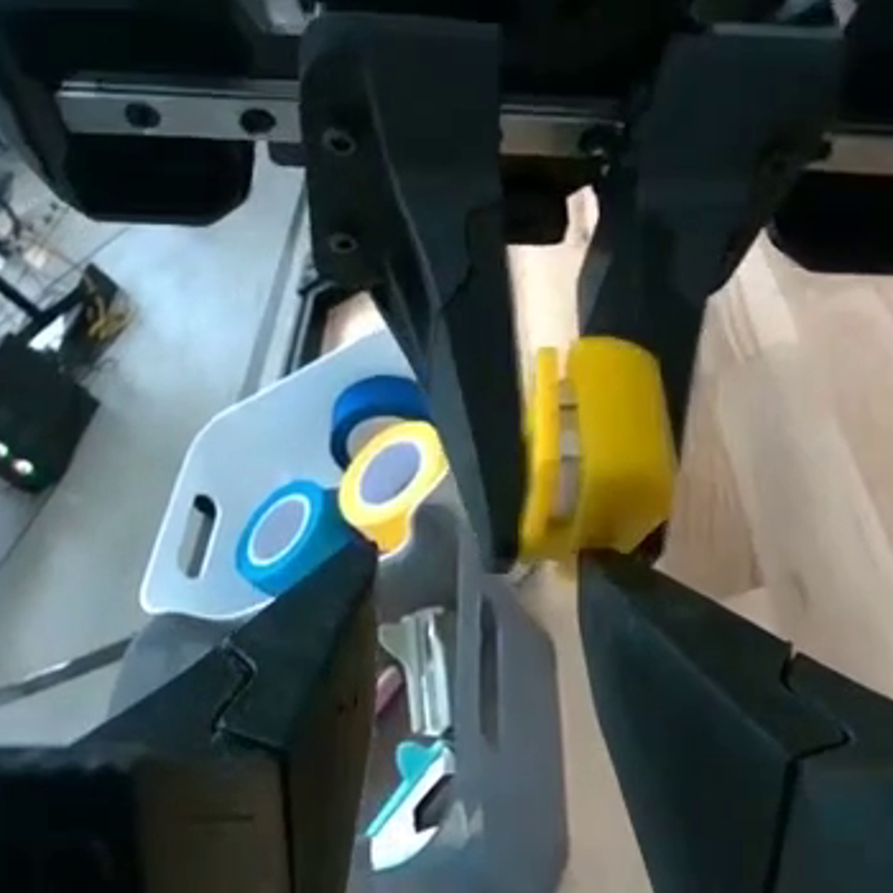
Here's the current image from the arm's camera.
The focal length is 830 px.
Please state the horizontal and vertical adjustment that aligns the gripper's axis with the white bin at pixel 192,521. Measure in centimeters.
left 14.3, down 14.5

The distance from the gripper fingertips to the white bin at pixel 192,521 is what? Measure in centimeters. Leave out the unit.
39.0

